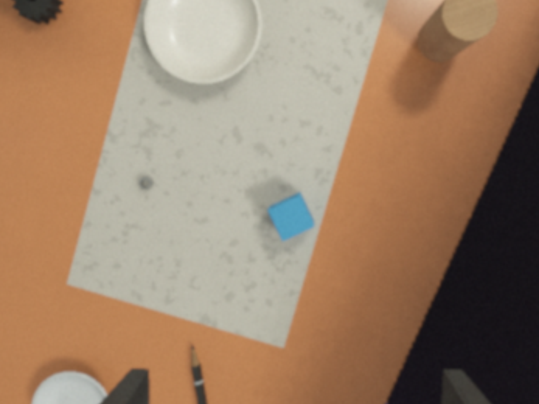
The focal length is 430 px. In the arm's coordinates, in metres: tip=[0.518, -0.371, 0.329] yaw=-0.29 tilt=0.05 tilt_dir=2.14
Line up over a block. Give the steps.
Block: at (291, 216)
Going straight down, the gripper lands at: (309, 224)
Offset right in the picture: about -0.018 m
Offset up in the picture: about 0.014 m
Picture right, in the arm's axes = (cos(yaw), sin(yaw)) = (cos(-0.29), sin(-0.29)) = (0.958, -0.286)
Picture up, in the arm's axes = (-sin(yaw), cos(yaw)) = (0.286, 0.958)
Move = offset right * picture right + offset up * picture up = -0.018 * (0.958, -0.286) + 0.014 * (0.286, 0.958) = (-0.013, 0.019) m
New position = tip + move = (0.518, -0.371) + (-0.013, 0.019) = (0.505, -0.352) m
Distance to move = sqrt((-0.013)^2 + 0.019^2) = 0.023 m
Lined up to begin with (within 0.02 m)? 0.023 >= 0.02, so no
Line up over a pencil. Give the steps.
Pencil: at (199, 387)
Going straight down, the gripper lands at: (309, 224)
Offset right in the picture: about -0.111 m
Offset up in the picture: about -0.168 m
Picture right, in the arm's axes = (cos(yaw), sin(yaw)) = (cos(-0.29), sin(-0.29)) = (0.958, -0.286)
Picture up, in the arm's axes = (-sin(yaw), cos(yaw)) = (0.286, 0.958)
Move = offset right * picture right + offset up * picture up = -0.111 * (0.958, -0.286) + (-0.168) * (0.286, 0.958) = (-0.154, -0.129) m
New position = tip + move = (0.518, -0.371) + (-0.154, -0.129) = (0.364, -0.500) m
Distance to move = sqrt((-0.154)^2 + (-0.129)^2) = 0.201 m
Lined up to begin with (within 0.02 m)? 0.201 >= 0.02, so no
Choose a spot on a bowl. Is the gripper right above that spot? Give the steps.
Bowl: at (202, 24)
Going straight down, the gripper lands at: (309, 224)
Offset right in the picture: about -0.109 m
Offset up in the picture: about 0.198 m
Picture right, in the arm's axes = (cos(yaw), sin(yaw)) = (cos(-0.29), sin(-0.29)) = (0.958, -0.286)
Picture up, in the arm's axes = (-sin(yaw), cos(yaw)) = (0.286, 0.958)
Move = offset right * picture right + offset up * picture up = -0.109 * (0.958, -0.286) + 0.198 * (0.286, 0.958) = (-0.048, 0.221) m
New position = tip + move = (0.518, -0.371) + (-0.048, 0.221) = (0.470, -0.150) m
Distance to move = sqrt((-0.048)^2 + 0.221^2) = 0.226 m
Lined up (within 0.02 m)? 0.226 >= 0.02, so no
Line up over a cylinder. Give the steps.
Cylinder: at (457, 22)
Going straight down, the gripper lands at: (309, 224)
Offset right in the picture: about 0.116 m
Offset up in the picture: about 0.179 m
Picture right, in the arm's axes = (cos(yaw), sin(yaw)) = (cos(-0.29), sin(-0.29)) = (0.958, -0.286)
Picture up, in the arm's axes = (-sin(yaw), cos(yaw)) = (0.286, 0.958)
Move = offset right * picture right + offset up * picture up = 0.116 * (0.958, -0.286) + 0.179 * (0.286, 0.958) = (0.162, 0.138) m
New position = tip + move = (0.518, -0.371) + (0.162, 0.138) = (0.680, -0.233) m
Distance to move = sqrt(0.162^2 + 0.138^2) = 0.213 m
Lined up to begin with (within 0.02 m)? 0.213 >= 0.02, so no
